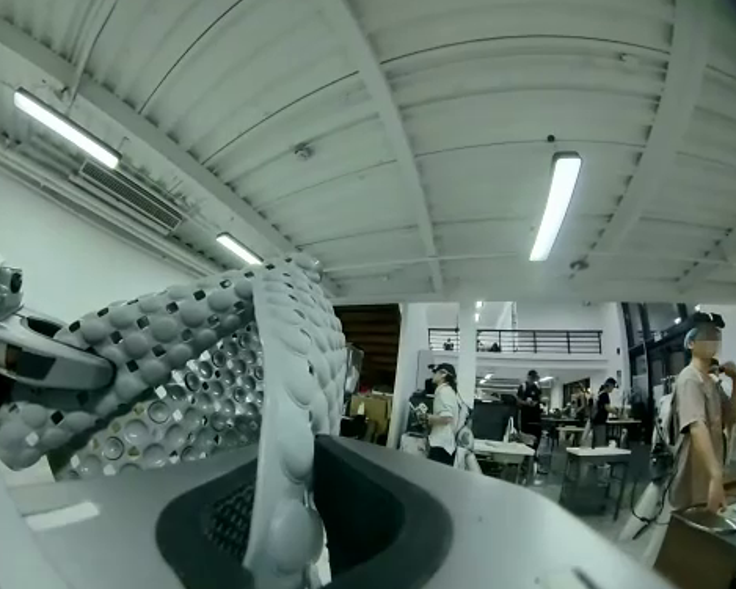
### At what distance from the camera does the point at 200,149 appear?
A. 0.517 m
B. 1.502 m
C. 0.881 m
B

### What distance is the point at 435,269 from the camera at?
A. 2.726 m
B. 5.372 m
A

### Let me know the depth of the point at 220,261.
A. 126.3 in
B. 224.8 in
A

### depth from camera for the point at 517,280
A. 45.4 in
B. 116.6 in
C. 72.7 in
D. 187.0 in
B

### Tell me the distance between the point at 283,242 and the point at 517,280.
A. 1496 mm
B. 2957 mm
B

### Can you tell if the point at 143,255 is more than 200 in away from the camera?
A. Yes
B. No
B

